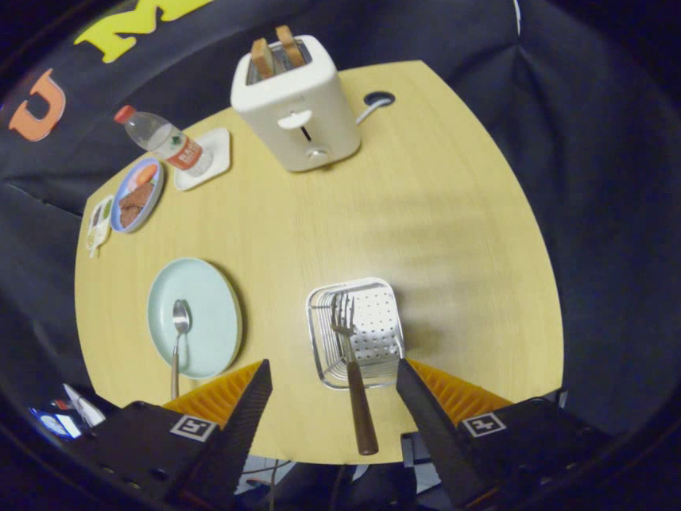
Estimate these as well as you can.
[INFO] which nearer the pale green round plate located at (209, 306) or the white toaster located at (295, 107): The white toaster.
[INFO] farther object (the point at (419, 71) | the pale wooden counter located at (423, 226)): The point at (419, 71).
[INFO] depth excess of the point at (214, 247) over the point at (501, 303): 11.1 cm.
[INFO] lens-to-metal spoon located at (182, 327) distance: 33.6 cm.
